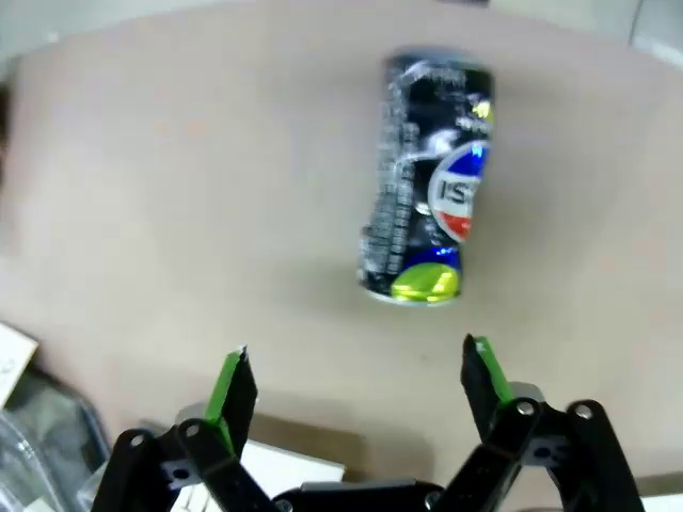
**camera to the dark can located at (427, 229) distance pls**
166 mm

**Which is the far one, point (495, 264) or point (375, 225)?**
point (495, 264)

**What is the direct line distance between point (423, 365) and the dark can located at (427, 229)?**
102 mm

